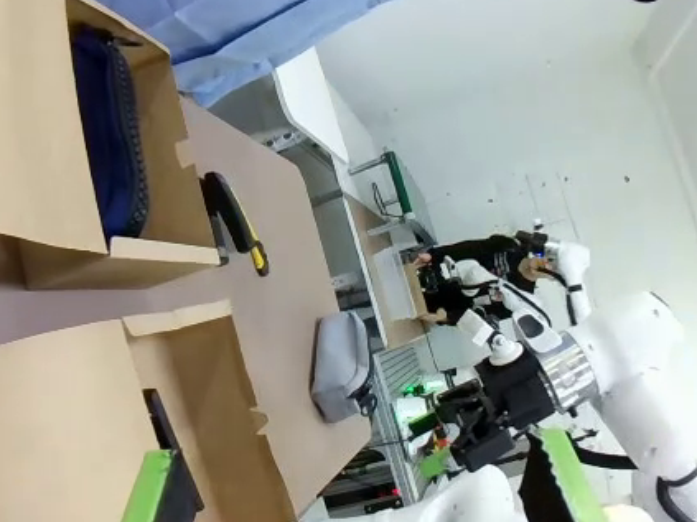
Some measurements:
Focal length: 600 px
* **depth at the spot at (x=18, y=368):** 290 mm
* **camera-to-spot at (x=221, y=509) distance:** 564 mm
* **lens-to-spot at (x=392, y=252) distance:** 2306 mm
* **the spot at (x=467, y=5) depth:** 2729 mm
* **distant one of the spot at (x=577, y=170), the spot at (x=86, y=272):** the spot at (x=577, y=170)
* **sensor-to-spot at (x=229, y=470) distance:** 565 mm
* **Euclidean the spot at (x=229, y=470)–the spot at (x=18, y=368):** 320 mm
